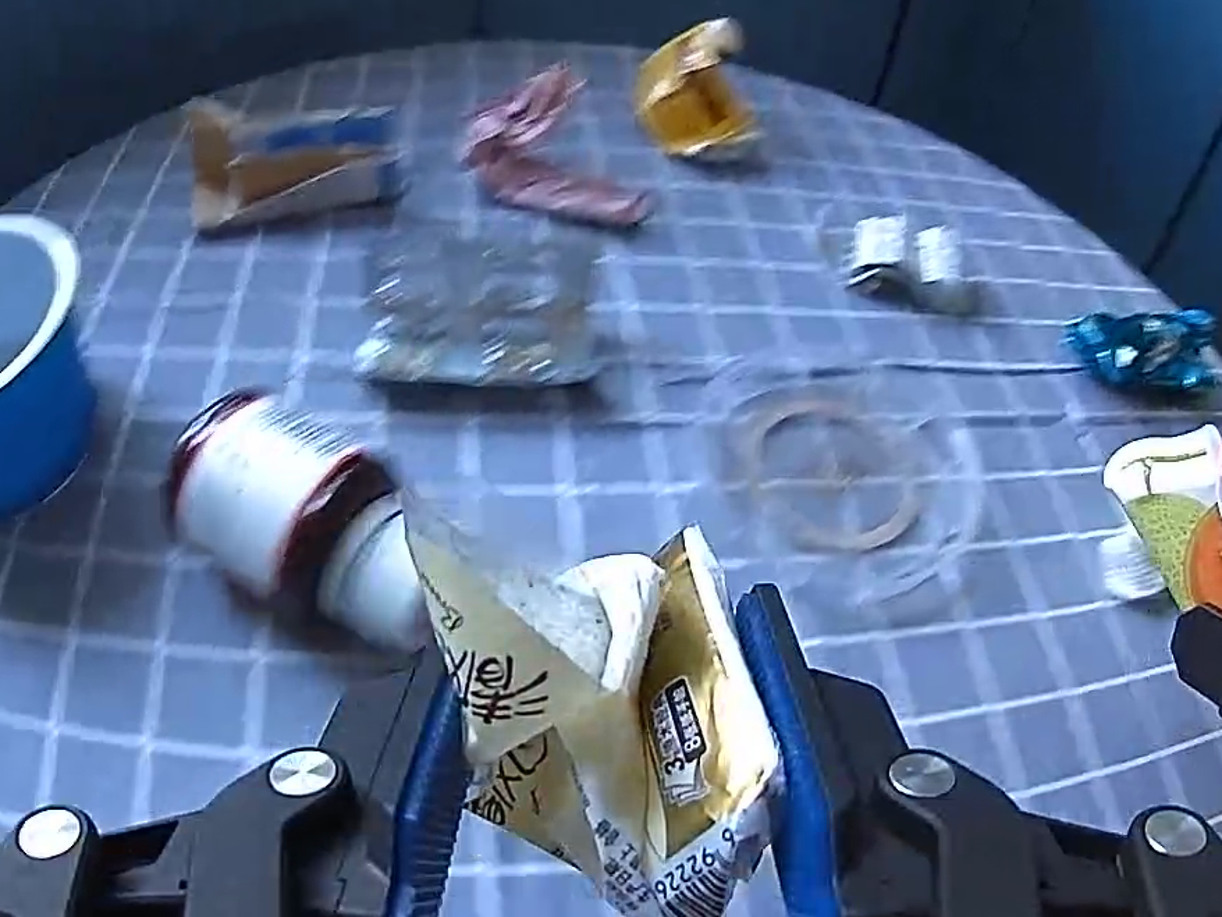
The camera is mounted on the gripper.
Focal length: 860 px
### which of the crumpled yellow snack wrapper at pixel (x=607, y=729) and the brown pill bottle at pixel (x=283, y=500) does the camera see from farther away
brown pill bottle

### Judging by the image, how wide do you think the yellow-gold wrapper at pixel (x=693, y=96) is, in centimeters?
4.6

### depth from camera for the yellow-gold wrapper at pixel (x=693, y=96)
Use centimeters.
35.9

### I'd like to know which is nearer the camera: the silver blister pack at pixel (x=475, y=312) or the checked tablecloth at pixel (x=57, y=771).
checked tablecloth

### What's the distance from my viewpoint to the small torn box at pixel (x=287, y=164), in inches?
11.6

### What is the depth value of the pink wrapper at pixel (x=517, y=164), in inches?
12.9

